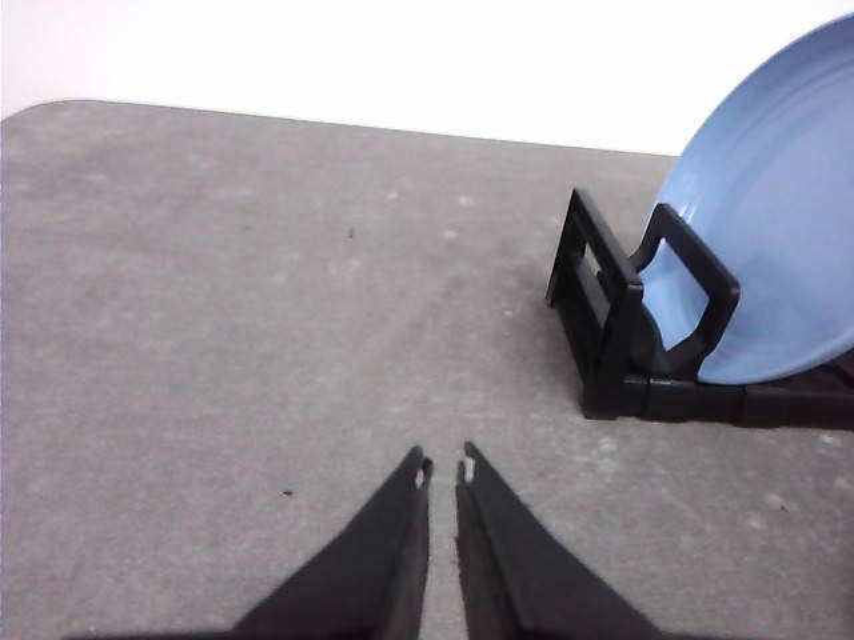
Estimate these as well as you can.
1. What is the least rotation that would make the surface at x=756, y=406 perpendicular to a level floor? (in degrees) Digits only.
3
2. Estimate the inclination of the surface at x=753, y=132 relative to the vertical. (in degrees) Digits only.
11
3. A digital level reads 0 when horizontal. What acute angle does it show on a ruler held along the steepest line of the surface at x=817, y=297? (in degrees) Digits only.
73
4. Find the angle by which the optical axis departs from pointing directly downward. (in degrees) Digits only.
57
